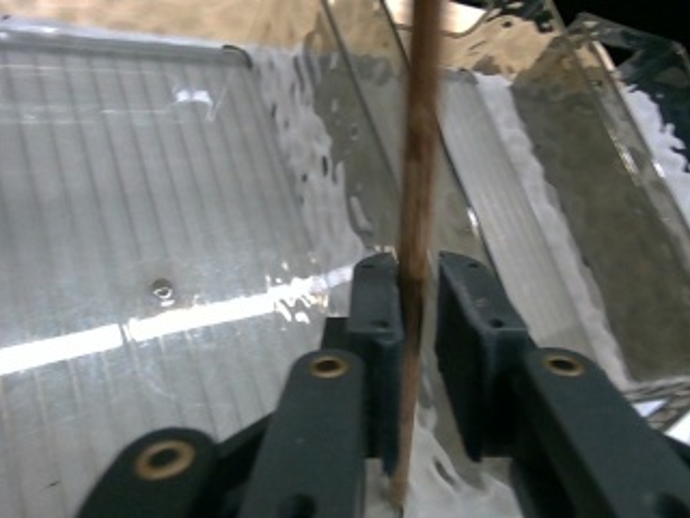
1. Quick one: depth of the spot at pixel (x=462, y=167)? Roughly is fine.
31 cm
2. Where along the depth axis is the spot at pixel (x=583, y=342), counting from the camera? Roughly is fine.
31 cm
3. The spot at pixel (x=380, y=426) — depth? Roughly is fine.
7 cm
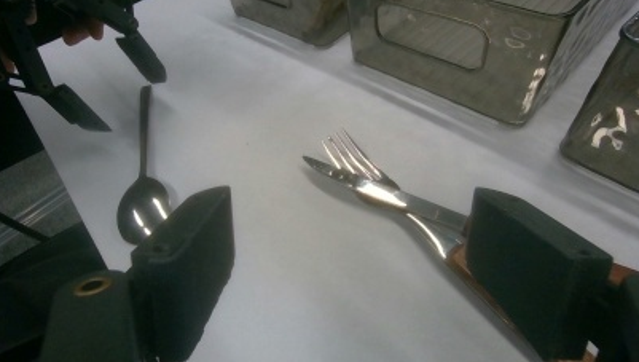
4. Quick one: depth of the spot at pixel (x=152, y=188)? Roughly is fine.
24 cm
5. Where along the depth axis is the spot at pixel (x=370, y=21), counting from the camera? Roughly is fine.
26 cm
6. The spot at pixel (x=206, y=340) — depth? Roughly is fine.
18 cm
